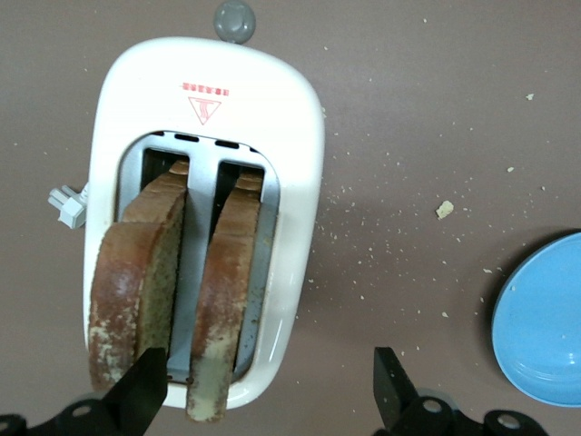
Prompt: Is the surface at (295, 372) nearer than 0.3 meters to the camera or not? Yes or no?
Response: No

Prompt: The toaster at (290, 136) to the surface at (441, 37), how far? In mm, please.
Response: 230 millimeters

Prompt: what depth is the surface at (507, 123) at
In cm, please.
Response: 33.8 centimeters

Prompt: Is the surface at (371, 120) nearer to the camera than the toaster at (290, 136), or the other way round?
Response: The toaster at (290, 136)

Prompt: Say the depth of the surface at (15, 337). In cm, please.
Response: 38.6 centimeters

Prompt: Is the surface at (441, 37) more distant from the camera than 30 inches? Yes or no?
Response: No

